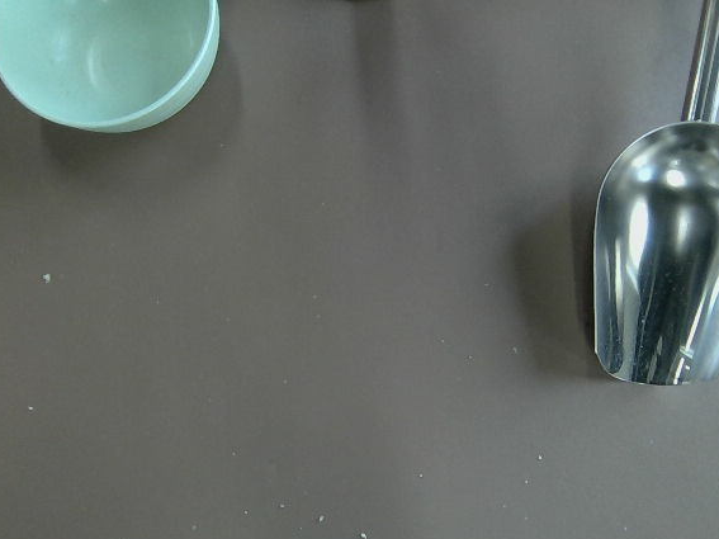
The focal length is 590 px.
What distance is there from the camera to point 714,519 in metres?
0.331

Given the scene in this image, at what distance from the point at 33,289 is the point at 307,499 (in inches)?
8.64

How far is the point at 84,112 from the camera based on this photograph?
362mm

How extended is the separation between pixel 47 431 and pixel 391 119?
291 millimetres

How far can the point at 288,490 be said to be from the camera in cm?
35.4

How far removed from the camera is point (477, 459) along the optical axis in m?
0.346

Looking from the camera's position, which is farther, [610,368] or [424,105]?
[424,105]

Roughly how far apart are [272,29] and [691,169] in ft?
0.892

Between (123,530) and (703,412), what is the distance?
352 millimetres

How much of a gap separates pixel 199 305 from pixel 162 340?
0.104 feet

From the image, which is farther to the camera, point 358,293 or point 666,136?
point 358,293

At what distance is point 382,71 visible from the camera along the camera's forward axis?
37.6cm

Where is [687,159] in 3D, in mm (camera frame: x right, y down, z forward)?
(184, -62, 322)

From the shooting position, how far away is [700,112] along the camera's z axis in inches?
12.28

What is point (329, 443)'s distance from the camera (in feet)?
1.165

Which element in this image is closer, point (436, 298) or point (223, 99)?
point (436, 298)

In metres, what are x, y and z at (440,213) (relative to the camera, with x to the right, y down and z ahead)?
(0.051, -0.035, 0.363)

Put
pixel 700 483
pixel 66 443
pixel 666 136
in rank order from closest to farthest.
pixel 666 136
pixel 700 483
pixel 66 443

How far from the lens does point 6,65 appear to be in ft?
1.119

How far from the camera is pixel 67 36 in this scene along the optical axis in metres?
0.373

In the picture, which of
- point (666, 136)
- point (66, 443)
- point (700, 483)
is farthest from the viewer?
point (66, 443)

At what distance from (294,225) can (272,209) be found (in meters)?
0.018

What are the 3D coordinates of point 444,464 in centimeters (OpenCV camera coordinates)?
(5.0, 11.6, 34.8)
